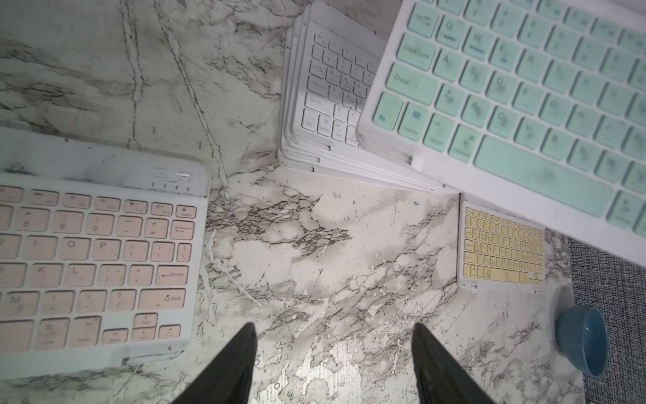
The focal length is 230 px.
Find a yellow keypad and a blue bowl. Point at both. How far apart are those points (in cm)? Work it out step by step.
Yellow keypad: pixel (503, 244), depth ≈ 38.4 cm
Blue bowl: pixel (582, 333), depth ≈ 39.9 cm
Difference across the image ≈ 21.4 cm
Depth difference = 39.9 - 38.4 = 1.5 cm
Total distance = √(difference across the image² + depth difference²) = √(21.4² + 1.5²) = 21.5 cm
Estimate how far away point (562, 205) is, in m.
0.125
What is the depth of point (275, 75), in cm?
23.2
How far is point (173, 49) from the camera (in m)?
0.192
